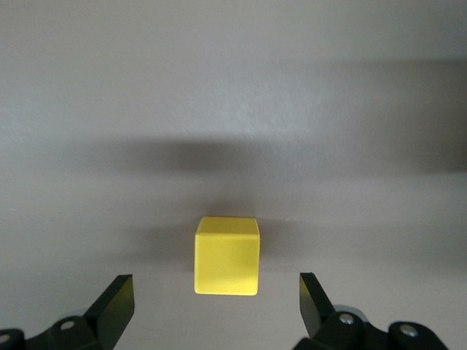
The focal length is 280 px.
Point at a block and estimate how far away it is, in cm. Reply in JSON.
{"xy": [226, 255], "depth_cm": 21.9}
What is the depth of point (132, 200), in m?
0.261
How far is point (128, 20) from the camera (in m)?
0.241
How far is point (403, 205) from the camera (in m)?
0.263
